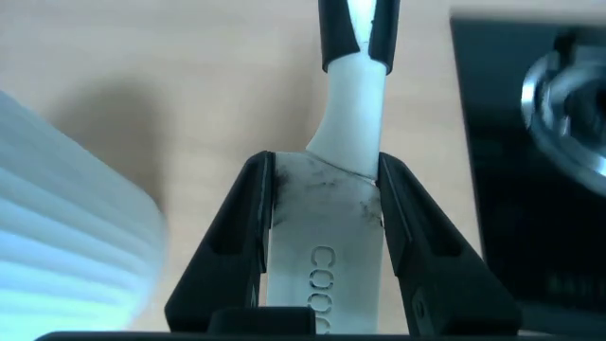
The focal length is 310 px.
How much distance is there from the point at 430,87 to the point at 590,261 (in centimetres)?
26.2

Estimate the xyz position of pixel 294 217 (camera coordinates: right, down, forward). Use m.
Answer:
(-0.003, 0.020, 0.127)

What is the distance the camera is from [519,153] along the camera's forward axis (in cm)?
36.4

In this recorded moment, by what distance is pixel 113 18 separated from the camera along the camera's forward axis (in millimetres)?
549

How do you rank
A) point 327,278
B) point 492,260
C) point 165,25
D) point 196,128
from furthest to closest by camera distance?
point 165,25, point 196,128, point 492,260, point 327,278

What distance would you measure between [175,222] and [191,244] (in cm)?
3.5

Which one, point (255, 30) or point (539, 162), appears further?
point (255, 30)

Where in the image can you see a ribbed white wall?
(66,237)

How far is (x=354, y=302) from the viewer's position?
125 mm

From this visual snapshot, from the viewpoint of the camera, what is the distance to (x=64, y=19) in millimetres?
554

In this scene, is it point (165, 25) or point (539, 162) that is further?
point (165, 25)

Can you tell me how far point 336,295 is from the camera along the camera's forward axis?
126 millimetres

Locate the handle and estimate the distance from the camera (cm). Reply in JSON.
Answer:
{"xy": [328, 237], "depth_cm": 12.6}

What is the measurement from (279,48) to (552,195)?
1.344ft

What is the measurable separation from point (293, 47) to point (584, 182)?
415 mm

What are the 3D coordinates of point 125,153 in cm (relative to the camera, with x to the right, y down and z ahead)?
(-22.7, -2.0, 39.8)

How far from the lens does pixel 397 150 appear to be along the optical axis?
0.387 metres

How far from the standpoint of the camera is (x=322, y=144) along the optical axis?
0.422 ft

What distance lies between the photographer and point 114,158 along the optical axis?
0.395 m
